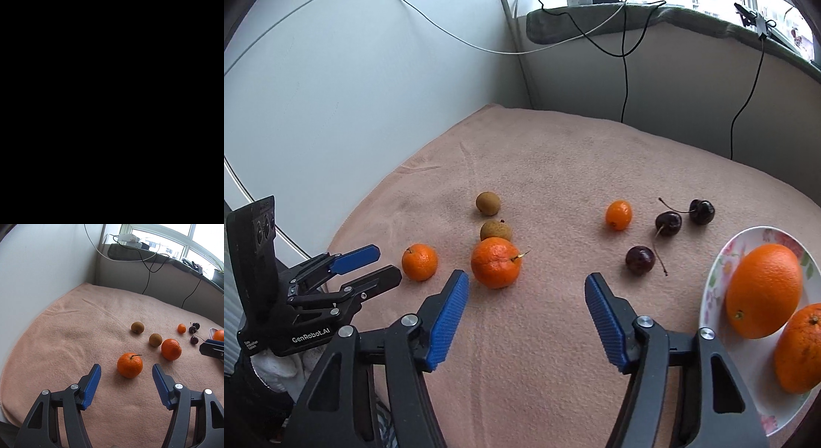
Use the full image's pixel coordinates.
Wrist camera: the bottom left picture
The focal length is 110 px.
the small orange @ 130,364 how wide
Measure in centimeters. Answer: Something like 3.7 cm.
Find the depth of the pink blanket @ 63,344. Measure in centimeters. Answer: The depth is 16.4 cm.
